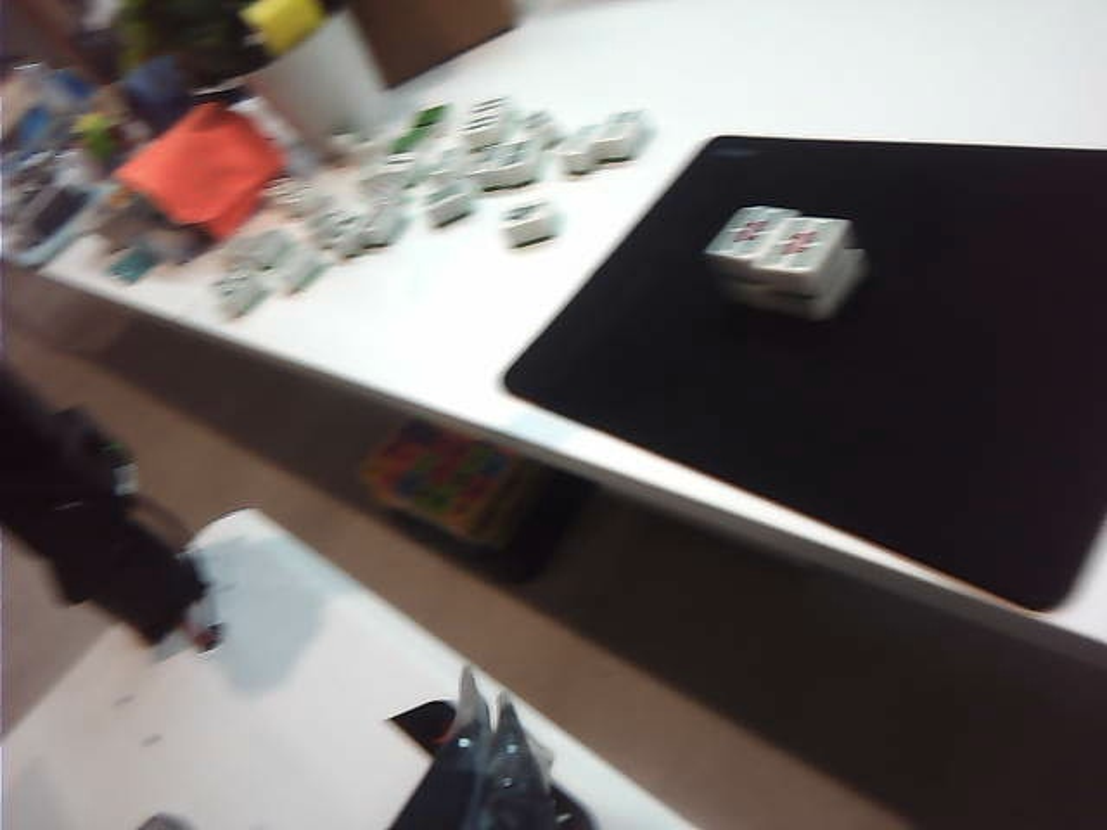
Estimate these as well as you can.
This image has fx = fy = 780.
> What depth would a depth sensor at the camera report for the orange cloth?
37.2 in
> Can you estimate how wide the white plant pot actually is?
5.0 in
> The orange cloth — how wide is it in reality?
6.1 in
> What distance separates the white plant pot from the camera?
36.3 in
